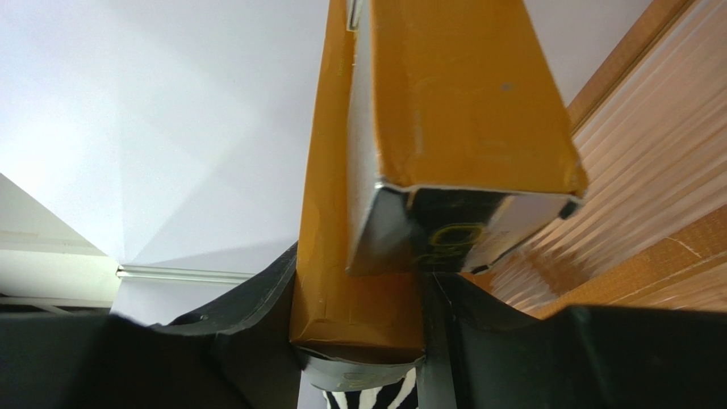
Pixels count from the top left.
Q: how far the orange-yellow carton at pixel (x=324, y=213) from the point at (x=444, y=306)
Use centimeters. A rough figure will do. Digits only.
A: 4
Q: Which is nearer to us in this shot, the orange-yellow carton at pixel (x=324, y=213) or the point at (x=101, y=246)?
A: orange-yellow carton at pixel (x=324, y=213)
Q: Camera distance of the point at (x=710, y=57)? Use centimeters. A rough figure will do. Digits only.
A: 32
Q: How much greater is the camera distance to the point at (x=283, y=249) than to the point at (x=185, y=62)? Use centimeters. A rough figure will do. Digits only.
A: 47
Q: What's the depth to the point at (x=148, y=123)? Use centimeters. A rough figure will do. Digits only.
A: 53
Q: What depth does the camera see the point at (x=187, y=145) at? Use centimeters. A rough figure will do. Digits only.
A: 57
Q: the depth at the point at (x=444, y=306)? Use centimeters. A rough figure will do. Digits only.
A: 8
